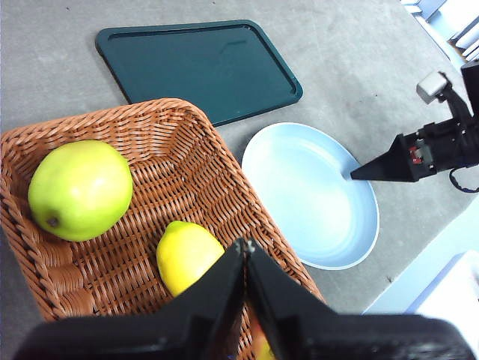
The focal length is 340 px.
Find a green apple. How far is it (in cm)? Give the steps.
Location: (79, 190)
Opposite edges: (42, 228), (118, 152)
Apparent span = √((118 - 42)² + (228 - 152)²) = 107 px
Physical span ≈ 8.0 cm
Depth = focal length · physical span / apparent span = 340 · 8.0 / 107 = 25.4 cm
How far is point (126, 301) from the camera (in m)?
0.288
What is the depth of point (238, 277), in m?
0.105
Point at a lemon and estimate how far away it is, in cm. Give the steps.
Location: (185, 256)
Opposite edges: (160, 275), (206, 229)
Apparent span = √((206 - 160)² + (275 - 229)²) = 65 px
Physical span ≈ 5.3 cm
Depth = focal length · physical span / apparent span = 340 · 5.3 / 65 = 27.7 cm
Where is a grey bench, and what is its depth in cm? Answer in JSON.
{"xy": [352, 83], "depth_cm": 62.3}
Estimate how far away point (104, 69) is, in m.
0.409
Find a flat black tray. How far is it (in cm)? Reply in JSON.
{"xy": [198, 67], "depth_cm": 46.9}
